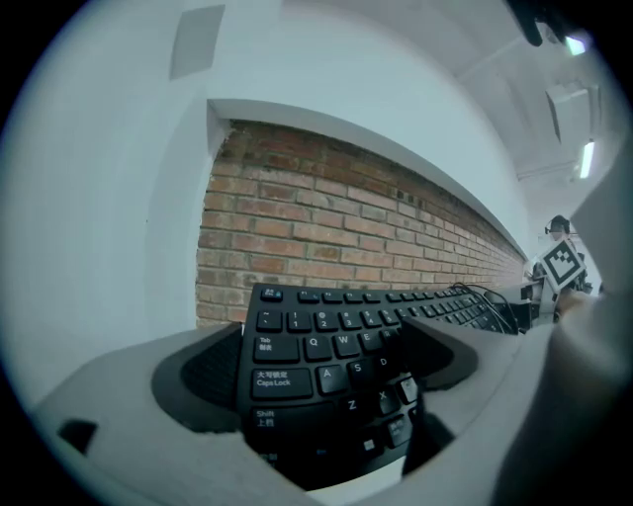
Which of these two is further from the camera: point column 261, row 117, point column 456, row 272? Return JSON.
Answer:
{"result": "point column 456, row 272"}
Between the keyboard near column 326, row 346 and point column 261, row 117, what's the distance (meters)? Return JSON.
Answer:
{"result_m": 0.581}
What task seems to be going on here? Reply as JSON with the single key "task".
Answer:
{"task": "gripping and handling a computer keyboard"}
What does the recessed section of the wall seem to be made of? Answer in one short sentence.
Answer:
It seems to be made of bricks.
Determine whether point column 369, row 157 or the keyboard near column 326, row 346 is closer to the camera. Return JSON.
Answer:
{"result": "keyboard near column 326, row 346"}
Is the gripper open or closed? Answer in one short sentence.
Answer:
The gripper is partly open, with its fingers apart on either side of a keyboard.
